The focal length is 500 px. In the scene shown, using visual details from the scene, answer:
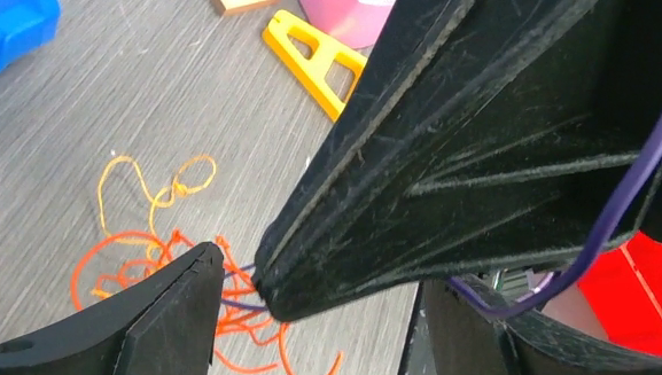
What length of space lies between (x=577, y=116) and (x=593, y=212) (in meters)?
0.023

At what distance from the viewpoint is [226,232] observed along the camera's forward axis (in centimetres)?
38.6

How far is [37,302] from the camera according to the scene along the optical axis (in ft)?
0.972

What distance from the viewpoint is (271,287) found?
0.094m

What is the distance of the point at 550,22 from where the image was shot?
0.233 ft

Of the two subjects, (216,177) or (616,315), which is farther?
(616,315)

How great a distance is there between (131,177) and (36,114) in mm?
74

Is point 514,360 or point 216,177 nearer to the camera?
point 514,360

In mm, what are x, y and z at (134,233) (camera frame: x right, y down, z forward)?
(-137, 32, 345)

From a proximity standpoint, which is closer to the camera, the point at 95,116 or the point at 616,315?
the point at 95,116

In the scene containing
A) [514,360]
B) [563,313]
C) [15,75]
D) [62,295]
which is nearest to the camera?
[514,360]

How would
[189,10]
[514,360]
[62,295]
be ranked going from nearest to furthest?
[514,360] → [62,295] → [189,10]

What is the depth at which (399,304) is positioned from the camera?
0.456m

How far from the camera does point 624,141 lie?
0.311 ft

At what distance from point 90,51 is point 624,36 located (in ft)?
1.241

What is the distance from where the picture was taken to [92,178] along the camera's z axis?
1.121 ft

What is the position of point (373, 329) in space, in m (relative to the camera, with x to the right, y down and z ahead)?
(0.037, 0.124, 0.429)

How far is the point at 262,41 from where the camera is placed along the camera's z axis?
0.480 m

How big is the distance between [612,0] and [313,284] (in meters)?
0.072

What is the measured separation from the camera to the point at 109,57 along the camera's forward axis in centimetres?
38.2

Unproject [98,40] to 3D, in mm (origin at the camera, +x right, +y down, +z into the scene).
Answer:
(-179, -113, 382)

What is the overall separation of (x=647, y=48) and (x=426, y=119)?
4.2cm
